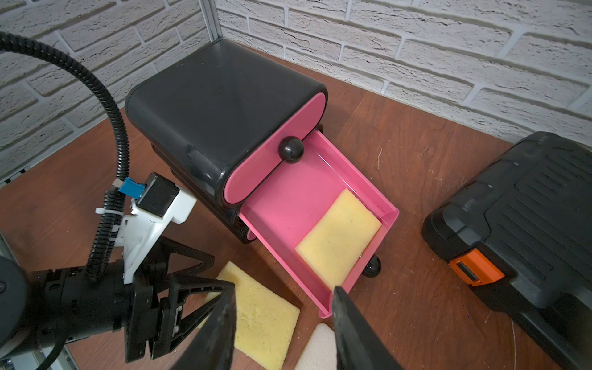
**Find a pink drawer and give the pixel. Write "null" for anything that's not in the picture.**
[294, 198]

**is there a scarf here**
No

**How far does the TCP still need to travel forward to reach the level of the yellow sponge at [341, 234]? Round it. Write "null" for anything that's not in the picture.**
Approx. 17 centimeters.

